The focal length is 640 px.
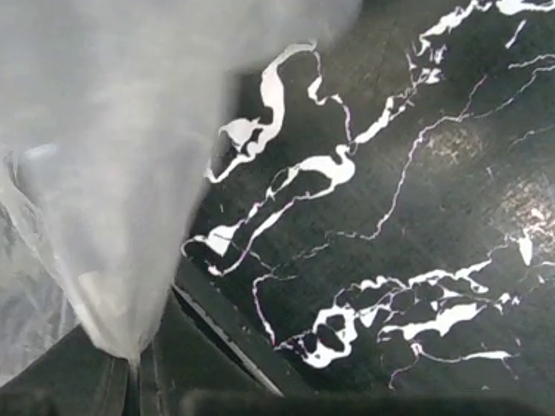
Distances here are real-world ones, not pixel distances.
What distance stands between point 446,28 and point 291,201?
0.345 ft

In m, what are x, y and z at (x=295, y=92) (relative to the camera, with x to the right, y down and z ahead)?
(0.007, -0.054, 0.307)

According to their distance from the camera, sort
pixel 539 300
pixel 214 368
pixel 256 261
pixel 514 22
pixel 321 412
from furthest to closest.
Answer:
1. pixel 256 261
2. pixel 539 300
3. pixel 514 22
4. pixel 214 368
5. pixel 321 412

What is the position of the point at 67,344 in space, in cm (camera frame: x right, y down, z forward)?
(-3.2, 2.1, 9.3)

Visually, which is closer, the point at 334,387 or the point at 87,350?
the point at 87,350

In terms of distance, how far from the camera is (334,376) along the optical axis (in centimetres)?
35.4

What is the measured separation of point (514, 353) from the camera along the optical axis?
1.034ft

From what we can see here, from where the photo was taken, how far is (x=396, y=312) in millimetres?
329

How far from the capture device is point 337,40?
0.293 m

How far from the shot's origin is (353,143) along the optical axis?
30.7 cm

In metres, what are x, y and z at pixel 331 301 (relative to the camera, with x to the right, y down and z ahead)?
(0.026, 0.048, 0.339)

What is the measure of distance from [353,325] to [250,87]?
0.428ft

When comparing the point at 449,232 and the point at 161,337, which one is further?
the point at 449,232

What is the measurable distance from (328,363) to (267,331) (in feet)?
0.117

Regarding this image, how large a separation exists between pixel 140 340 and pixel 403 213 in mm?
227

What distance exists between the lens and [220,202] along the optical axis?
34.2cm

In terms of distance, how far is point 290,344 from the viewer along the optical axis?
357 millimetres

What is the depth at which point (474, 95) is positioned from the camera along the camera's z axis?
28.3 cm

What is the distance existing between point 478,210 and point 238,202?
11.3cm

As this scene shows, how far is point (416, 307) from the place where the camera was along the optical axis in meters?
0.324

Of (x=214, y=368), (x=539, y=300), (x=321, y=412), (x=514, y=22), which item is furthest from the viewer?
(x=539, y=300)

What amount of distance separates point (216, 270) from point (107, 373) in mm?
276

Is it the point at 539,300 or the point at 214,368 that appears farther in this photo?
the point at 539,300
